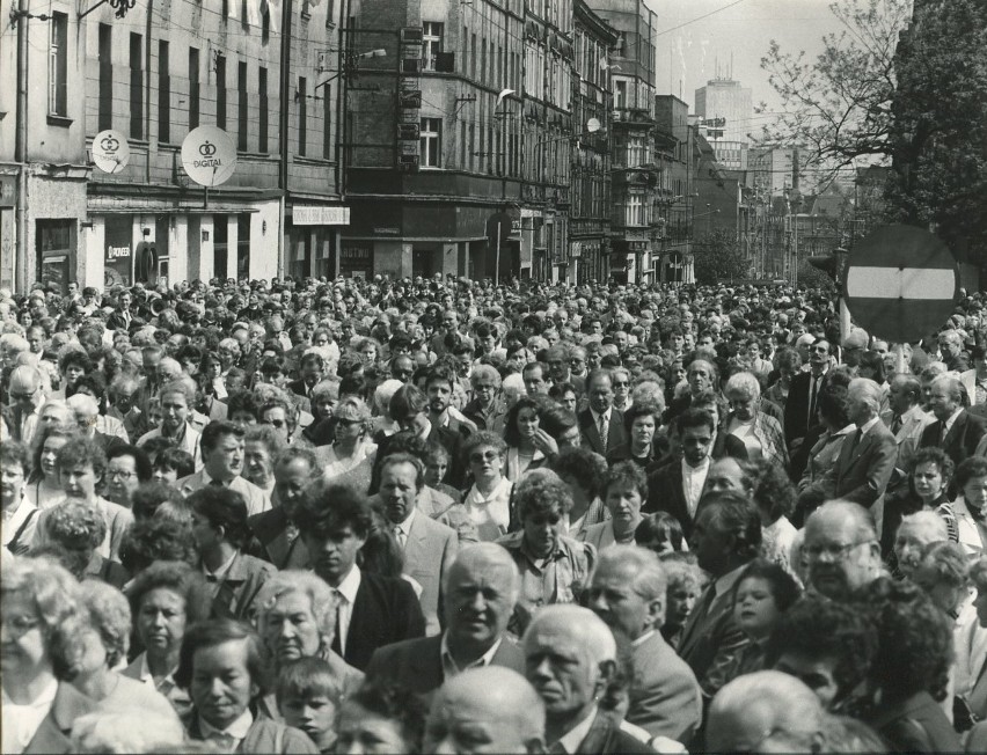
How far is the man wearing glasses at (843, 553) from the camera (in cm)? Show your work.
Opposite edges: (843, 500), (843, 595)
Physical span ≈ 34.7 cm
Span in the image = 595 - 500 = 95 px
Focal length ≈ 1880 px
Depth = focal length × physical span / span in the image = 1880 × 34.7 / 95 = 686.7 cm
